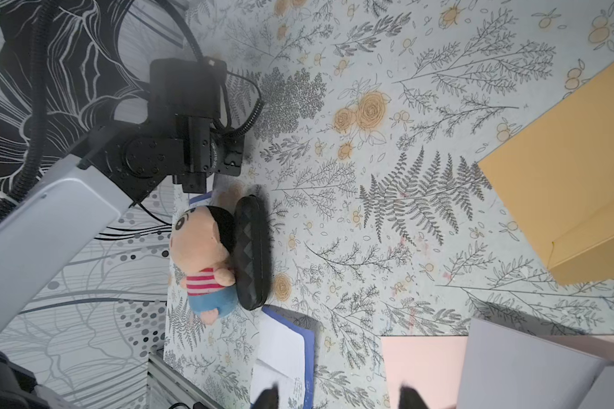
(1) Fingertips to the envelope at x=421, y=359, what's the distance?
(1) 5.8 cm (2) 26.7 cm (3) 12.4 cm
Solution: 2
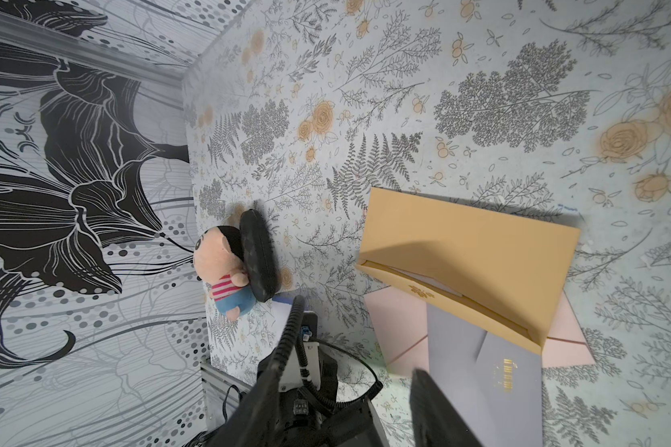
(2) Fingertips to the lavender envelope at x=485, y=373, what's the distance?
(1) 56.8 cm (2) 37.8 cm (3) 25.1 cm
Solution: 3
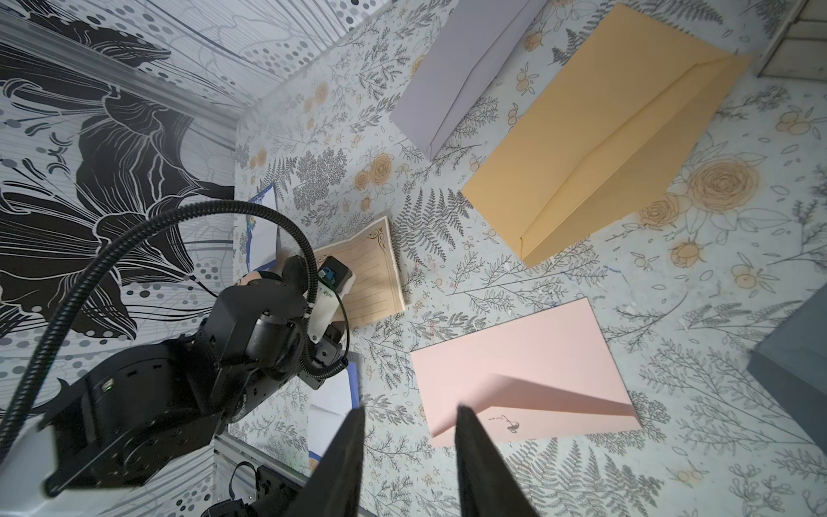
(3) Fingertips to the envelope at x=590, y=157, what's the distance?
(1) 17.2 cm (2) 10.1 cm (3) 29.3 cm
Solution: 3
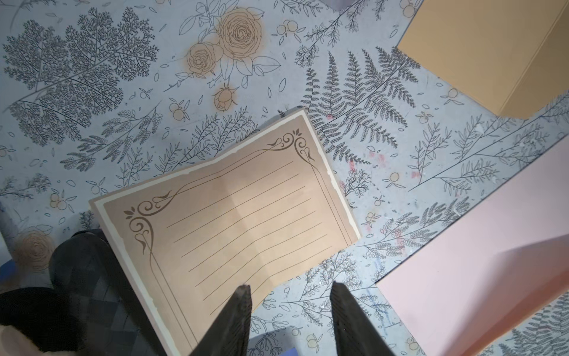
(4) Fingertips to the cream letter paper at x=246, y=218, what's the distance?
(1) 6.3 cm (2) 10.7 cm
Solution: 2
